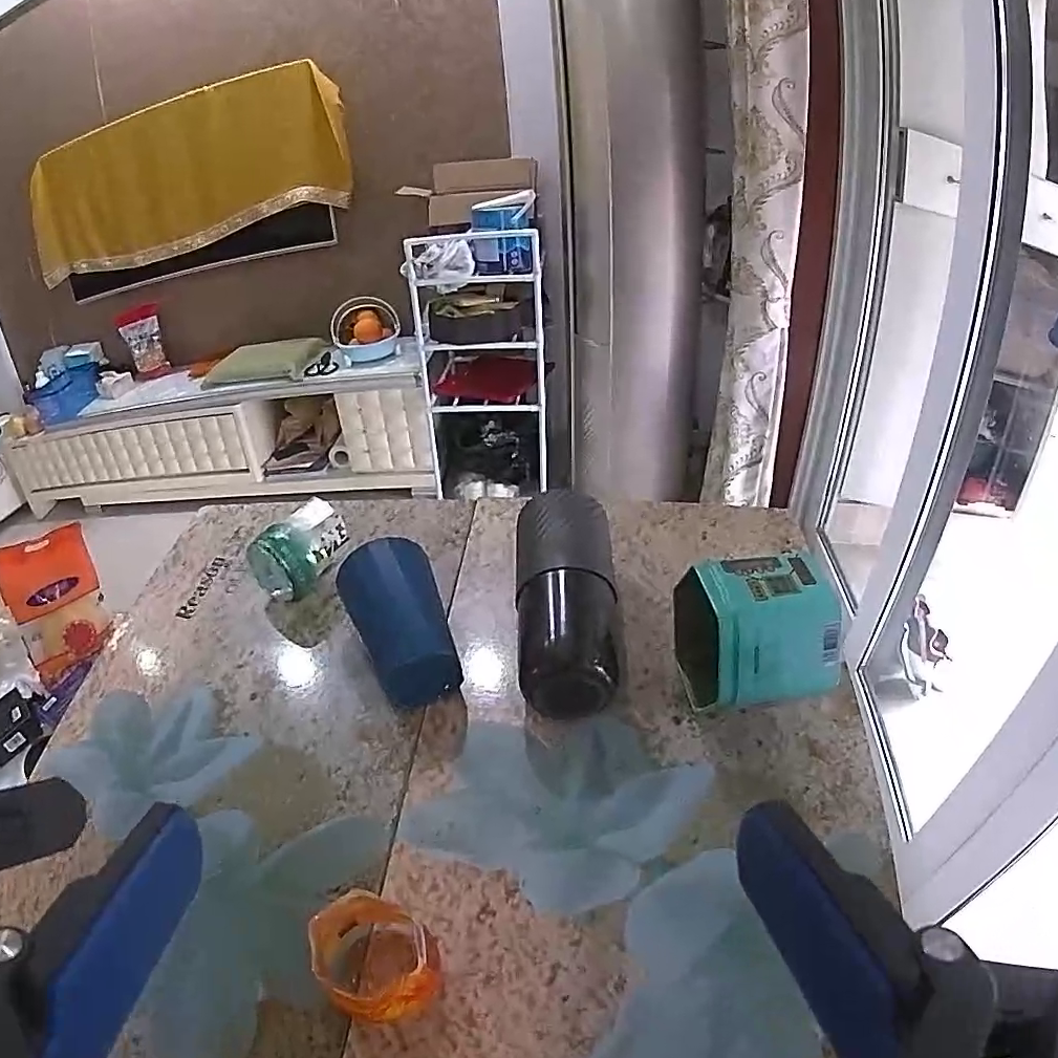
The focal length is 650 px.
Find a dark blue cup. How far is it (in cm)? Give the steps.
Position in the image: (388, 587)
Edges: (367, 542), (439, 697)
Apparent span = √((439 − 367)² + (697 − 542)²) = 171 px
Physical span ≈ 12.6 cm
Distance = focal length × physical span ÷ apparent span = 650 × 12.6 ÷ 171 = 47.9 cm
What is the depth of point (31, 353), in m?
1.998
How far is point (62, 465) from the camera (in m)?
2.016
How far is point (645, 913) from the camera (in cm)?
33.0
